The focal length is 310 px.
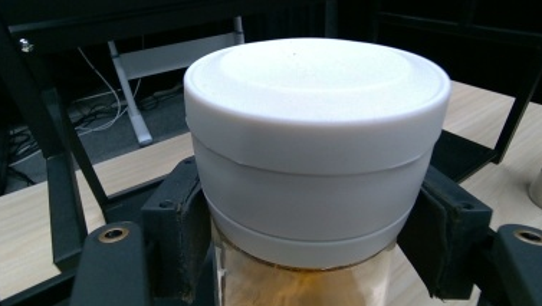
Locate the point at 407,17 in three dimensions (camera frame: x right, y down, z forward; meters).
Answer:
(0.165, -0.163, 0.377)

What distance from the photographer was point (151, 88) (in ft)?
6.893

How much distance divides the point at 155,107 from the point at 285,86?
7.197ft

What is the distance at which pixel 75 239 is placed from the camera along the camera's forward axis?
11.2 centimetres

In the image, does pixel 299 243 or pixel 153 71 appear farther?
pixel 153 71

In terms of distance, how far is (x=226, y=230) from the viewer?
0.069 metres

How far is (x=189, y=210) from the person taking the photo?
0.071 meters

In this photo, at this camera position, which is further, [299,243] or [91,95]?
[91,95]

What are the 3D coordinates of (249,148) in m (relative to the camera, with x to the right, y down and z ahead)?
(-0.004, -0.001, 0.051)

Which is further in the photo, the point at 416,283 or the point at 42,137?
the point at 416,283

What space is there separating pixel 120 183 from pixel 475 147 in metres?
0.418

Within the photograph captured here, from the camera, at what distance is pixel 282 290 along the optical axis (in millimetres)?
68

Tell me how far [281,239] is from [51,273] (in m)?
0.294

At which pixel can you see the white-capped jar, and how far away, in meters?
[315,145], 0.048 meters

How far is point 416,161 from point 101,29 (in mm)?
268

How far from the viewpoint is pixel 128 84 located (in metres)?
1.798

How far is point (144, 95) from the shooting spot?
6.819ft

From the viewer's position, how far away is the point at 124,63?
69.28 inches
